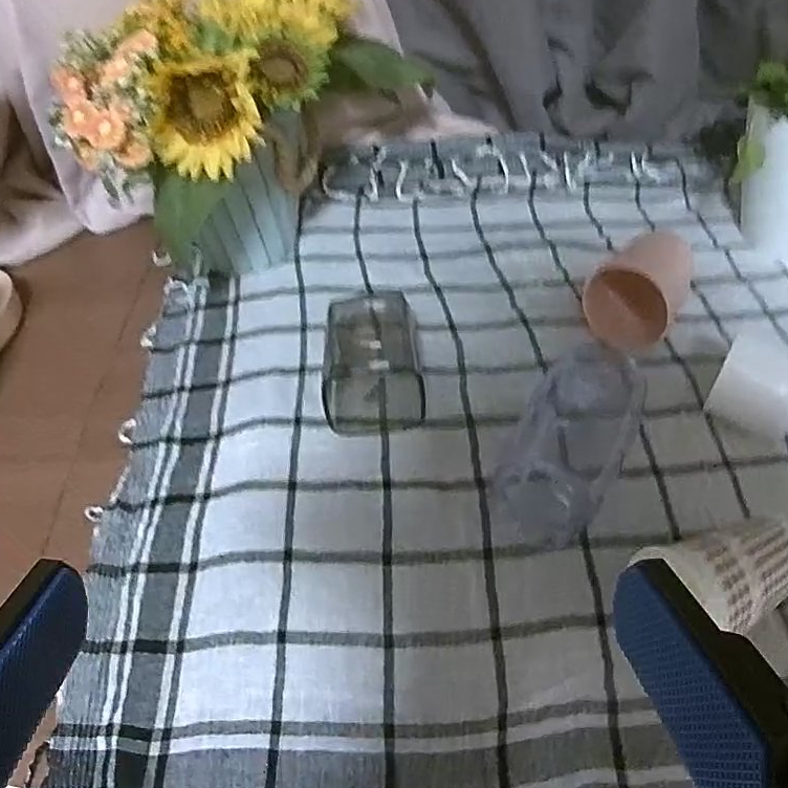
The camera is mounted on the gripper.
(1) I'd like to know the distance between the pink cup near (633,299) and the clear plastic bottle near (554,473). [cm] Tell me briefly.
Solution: Close to 17.5 cm.
